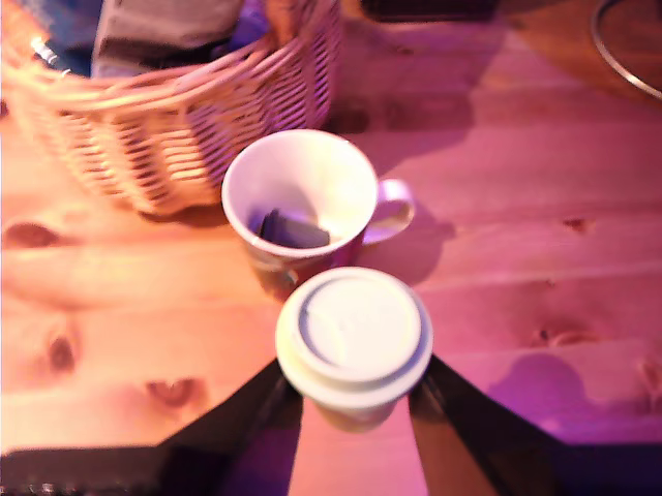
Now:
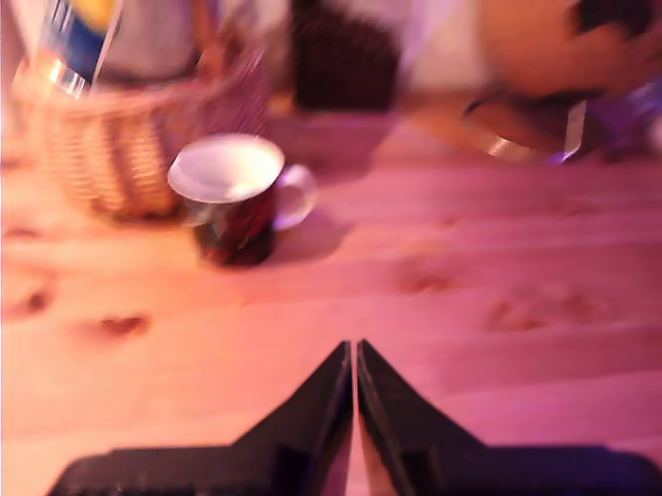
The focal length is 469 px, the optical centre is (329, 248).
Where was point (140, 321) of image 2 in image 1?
[195, 389]
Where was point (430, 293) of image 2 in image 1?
[558, 348]
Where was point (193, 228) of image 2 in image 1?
[260, 270]
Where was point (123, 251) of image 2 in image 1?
[161, 269]
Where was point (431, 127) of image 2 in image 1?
[550, 46]
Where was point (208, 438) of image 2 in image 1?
out of view
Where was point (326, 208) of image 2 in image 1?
[416, 195]
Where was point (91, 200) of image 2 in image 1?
[112, 201]
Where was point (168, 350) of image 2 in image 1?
hidden
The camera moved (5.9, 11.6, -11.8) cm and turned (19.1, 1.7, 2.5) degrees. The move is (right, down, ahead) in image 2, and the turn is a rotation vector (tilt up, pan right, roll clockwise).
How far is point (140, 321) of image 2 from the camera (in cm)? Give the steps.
Match in image 1: (195, 389)
Lens distortion: small
Without the rotation = (195, 389) rotated by (-19.1, -1.7, -2.5) degrees = (165, 597)
Shift in y = 597 - 321 = 276 px
Pixels from centre = 597 - 248 = 349 px
Depth = (focal length · move down - pixels from centre · move ahead) / shift = (469 · 11.6 - 349 · (-11.8)) / 276 = (5440.4 - (-4118.2)) / 276 = 9558.6 / 276 = 34.6 cm
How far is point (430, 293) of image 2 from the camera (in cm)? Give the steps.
Match in image 1: (558, 348)
Lens distortion: small
Without the rotation = (558, 348) rotated by (-19.1, -1.7, -2.5) degrees = (579, 516)
Shift in y = 516 - 293 = 223 px
Pixels from centre = 516 - 248 = 268 px
Depth = (focal length · move down - pixels from centre · move ahead) / shift = (469 · 11.6 - 268 · (-11.8)) / 223 = (5440.4 - (-3162.4)) / 223 = 8602.8 / 223 = 38.6 cm
